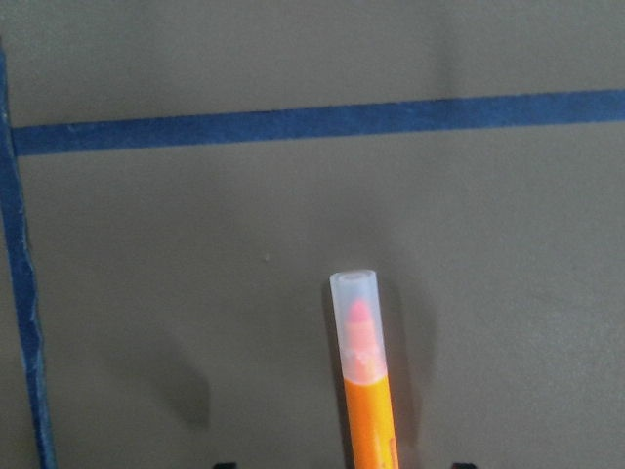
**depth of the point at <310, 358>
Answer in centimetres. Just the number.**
16.7

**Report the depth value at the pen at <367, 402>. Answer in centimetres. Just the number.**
16.4

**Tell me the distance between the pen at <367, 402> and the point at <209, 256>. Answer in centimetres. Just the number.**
7.8

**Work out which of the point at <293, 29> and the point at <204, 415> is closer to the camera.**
point at <293, 29>

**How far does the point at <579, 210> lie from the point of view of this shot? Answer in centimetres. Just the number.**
15.3

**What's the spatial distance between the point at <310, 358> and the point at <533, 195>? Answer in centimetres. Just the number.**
9.7

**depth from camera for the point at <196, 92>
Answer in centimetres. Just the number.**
15.5

